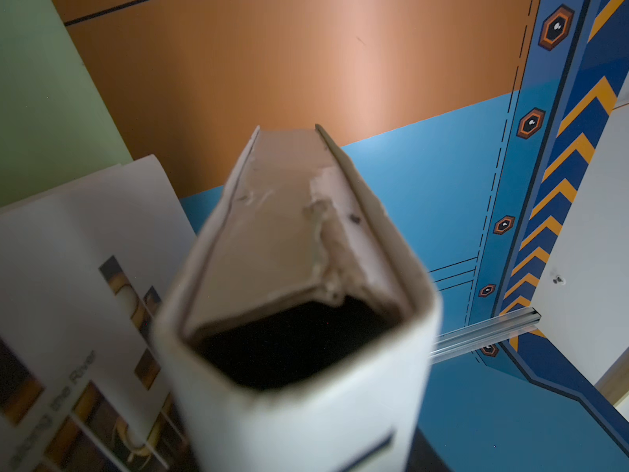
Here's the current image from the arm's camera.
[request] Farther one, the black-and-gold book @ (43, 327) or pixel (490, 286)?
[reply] pixel (490, 286)
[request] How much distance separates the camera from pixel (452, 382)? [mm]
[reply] about 695 mm
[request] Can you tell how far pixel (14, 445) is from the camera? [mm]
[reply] about 65 mm
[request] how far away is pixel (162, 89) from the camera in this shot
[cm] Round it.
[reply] about 31 cm
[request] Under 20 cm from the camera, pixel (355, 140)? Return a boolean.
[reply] false
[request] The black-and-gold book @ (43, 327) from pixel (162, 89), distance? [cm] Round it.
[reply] about 31 cm
